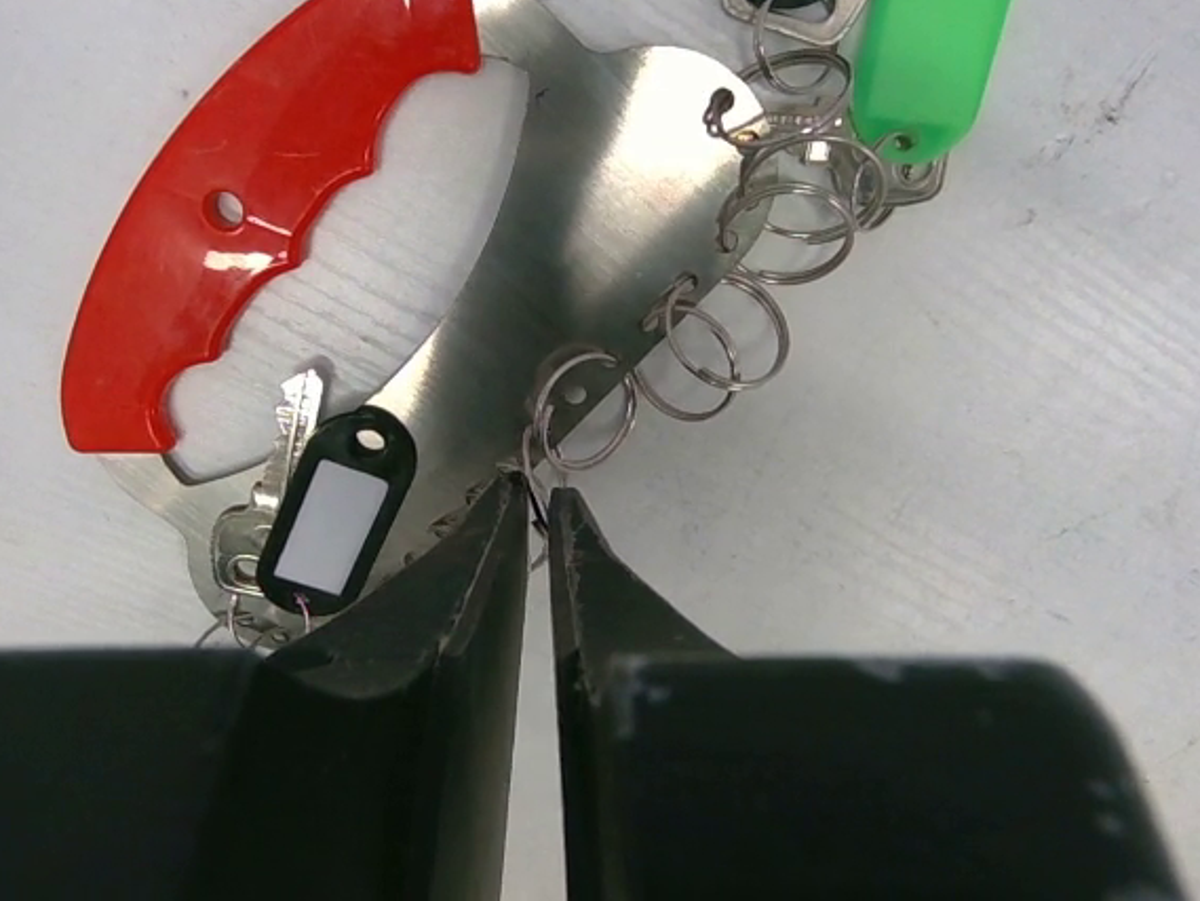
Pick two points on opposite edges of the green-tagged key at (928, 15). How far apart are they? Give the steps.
Real size: about 2.2 cm
Endpoints: (874, 2), (1001, 34)
Size in pixels = sqrt((1001 - 874)^2 + (34 - 2)^2) = 131 px
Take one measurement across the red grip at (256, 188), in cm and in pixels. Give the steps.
Real size: about 2.7 cm
Endpoints: (180, 127), (306, 229)
Size in pixels = sqrt((306 - 180)^2 + (229 - 127)^2) = 162 px
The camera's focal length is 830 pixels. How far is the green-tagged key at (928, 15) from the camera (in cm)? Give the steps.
Depth = focal length * real size / size in pixels = 830 * 2.2 / 131 = 13.9 cm
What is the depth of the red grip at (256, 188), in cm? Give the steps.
Depth = focal length * real size / size in pixels = 830 * 2.7 / 162 = 13.8 cm
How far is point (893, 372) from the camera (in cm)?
16.6
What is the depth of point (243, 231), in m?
0.150
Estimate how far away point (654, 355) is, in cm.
16.3
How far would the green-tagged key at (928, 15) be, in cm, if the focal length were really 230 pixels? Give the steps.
Depth = focal length * real size / size in pixels = 230 * 2.2 / 131 = 3.9 cm
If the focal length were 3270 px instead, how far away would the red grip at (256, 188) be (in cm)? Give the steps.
Depth = focal length * real size / size in pixels = 3270 * 2.7 / 162 = 54.5 cm
